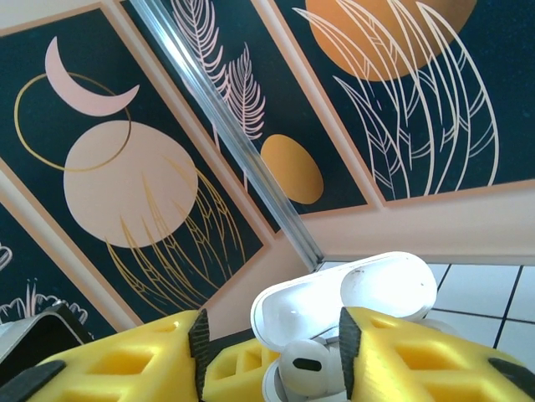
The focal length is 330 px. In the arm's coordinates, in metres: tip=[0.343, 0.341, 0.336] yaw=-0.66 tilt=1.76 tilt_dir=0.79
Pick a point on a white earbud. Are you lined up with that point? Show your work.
White earbud: at (305, 368)
Where the gripper would land if lowered vertically: (313, 380)
Error right in the picture ≈ -0.002 m
Error up in the picture ≈ 0.005 m
Picture right, in the arm's axes = (cos(yaw), sin(yaw)) = (cos(-0.66), sin(-0.66)) = (0.790, -0.613)
Picture up, in the arm's axes = (-sin(yaw), cos(yaw)) = (0.613, 0.790)
Move = error right * picture right + error up * picture up = -0.002 * (0.790, -0.613) + 0.005 * (0.613, 0.790) = (0.001, 0.005) m
Goal = tip + move = (0.343, 0.341) + (0.001, 0.005) = (0.344, 0.346) m
Distance to move = sqrt(0.001^2 + 0.005^2) = 0.005 m
Lined up (within 0.02 m)? 0.005 < 0.02, so yes
